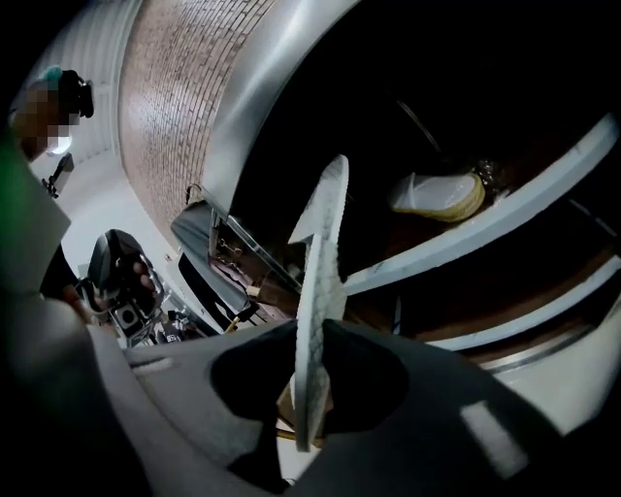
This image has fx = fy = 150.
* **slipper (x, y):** 320,253
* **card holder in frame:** no
